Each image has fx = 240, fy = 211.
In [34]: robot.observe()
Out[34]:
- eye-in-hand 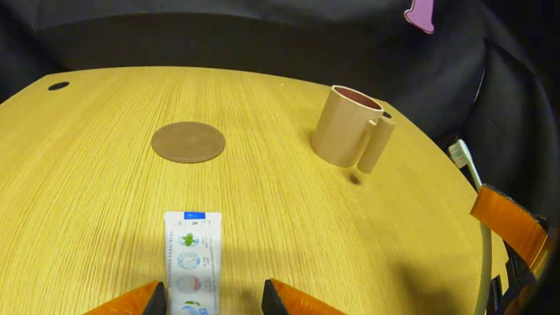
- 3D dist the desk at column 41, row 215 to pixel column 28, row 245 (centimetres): 4.0
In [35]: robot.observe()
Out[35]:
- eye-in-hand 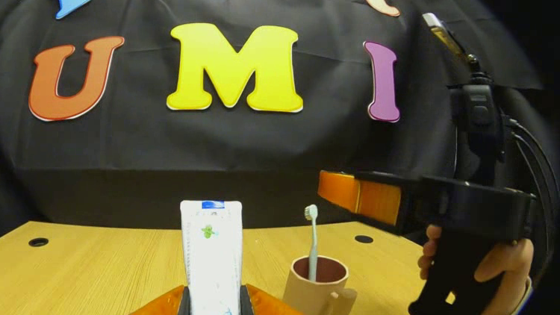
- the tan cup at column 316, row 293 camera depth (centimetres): 23.5
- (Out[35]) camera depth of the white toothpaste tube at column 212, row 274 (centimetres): 10.8
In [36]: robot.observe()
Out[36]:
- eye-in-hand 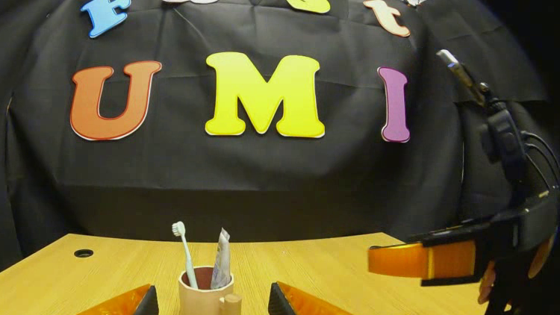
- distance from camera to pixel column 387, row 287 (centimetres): 41.5
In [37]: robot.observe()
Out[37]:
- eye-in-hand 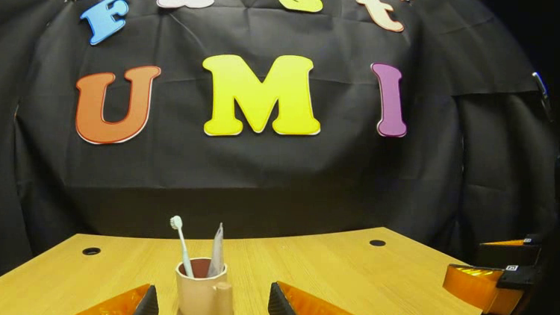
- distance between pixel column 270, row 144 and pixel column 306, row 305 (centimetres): 60.2
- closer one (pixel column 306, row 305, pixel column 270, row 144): pixel column 306, row 305
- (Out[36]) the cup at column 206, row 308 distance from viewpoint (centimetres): 22.6
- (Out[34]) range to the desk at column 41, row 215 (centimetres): 13.1
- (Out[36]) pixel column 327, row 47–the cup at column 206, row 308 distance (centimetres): 89.3
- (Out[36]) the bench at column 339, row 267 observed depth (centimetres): 51.9
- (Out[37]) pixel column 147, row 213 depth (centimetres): 58.8
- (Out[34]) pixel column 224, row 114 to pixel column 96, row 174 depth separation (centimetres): 18.0
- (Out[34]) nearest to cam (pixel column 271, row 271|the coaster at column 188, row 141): pixel column 271, row 271
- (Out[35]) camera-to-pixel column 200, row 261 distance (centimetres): 11.1
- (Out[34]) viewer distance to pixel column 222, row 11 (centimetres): 50.3
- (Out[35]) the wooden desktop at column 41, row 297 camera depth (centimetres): 15.5
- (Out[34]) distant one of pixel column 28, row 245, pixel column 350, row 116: pixel column 350, row 116
